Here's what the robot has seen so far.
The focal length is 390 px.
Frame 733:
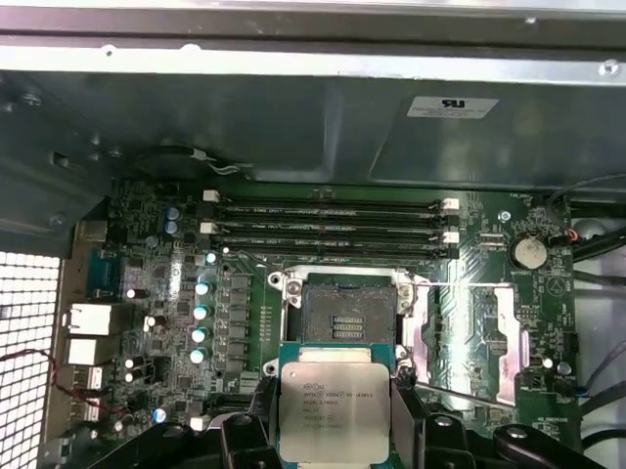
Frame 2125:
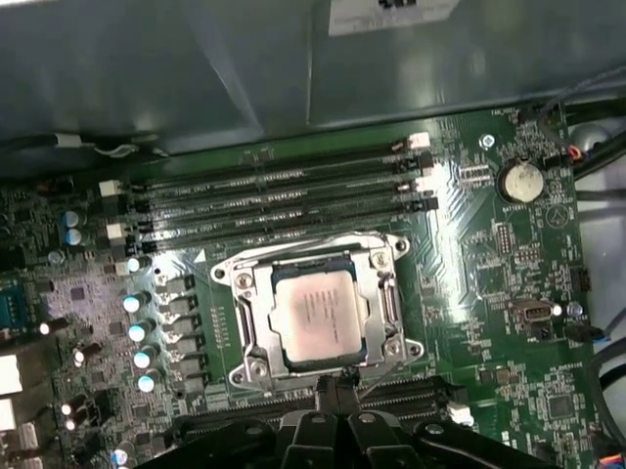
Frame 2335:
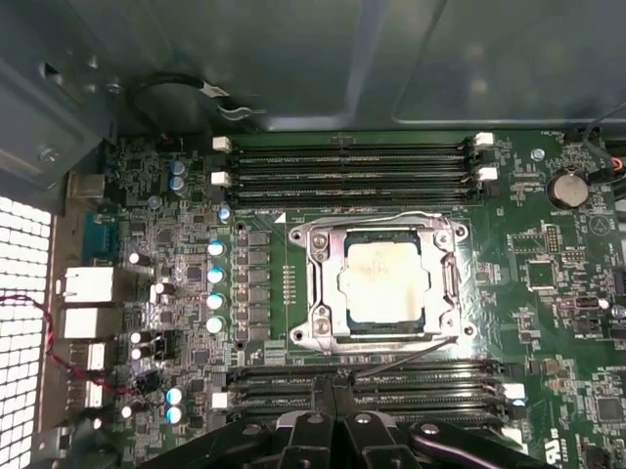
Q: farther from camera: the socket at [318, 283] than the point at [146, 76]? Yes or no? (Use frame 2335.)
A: yes
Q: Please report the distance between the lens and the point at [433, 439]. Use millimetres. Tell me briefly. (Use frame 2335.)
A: Somewhere near 101 mm.
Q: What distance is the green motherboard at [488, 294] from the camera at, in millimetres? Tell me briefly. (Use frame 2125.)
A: 206 mm, roughly.
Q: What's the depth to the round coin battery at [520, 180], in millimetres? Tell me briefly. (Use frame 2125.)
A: Around 197 mm.
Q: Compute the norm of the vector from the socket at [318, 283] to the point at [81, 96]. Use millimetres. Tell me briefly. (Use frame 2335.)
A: About 142 mm apart.
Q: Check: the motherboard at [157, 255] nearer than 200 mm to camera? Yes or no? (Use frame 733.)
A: no
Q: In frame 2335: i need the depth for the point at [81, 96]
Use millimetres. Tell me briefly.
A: Around 162 mm.
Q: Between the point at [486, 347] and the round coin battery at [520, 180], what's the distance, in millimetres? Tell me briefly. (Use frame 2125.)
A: Just about 90 mm.
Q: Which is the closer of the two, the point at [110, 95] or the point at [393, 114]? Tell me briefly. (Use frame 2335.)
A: The point at [110, 95], it seems.
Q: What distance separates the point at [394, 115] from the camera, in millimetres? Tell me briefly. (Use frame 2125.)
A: About 192 mm.
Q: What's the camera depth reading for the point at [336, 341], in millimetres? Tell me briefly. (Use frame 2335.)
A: About 212 mm from the camera.
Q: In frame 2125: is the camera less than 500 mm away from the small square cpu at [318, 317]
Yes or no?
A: yes
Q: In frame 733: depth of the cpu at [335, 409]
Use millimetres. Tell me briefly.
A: Roughly 150 mm from the viewpoint.
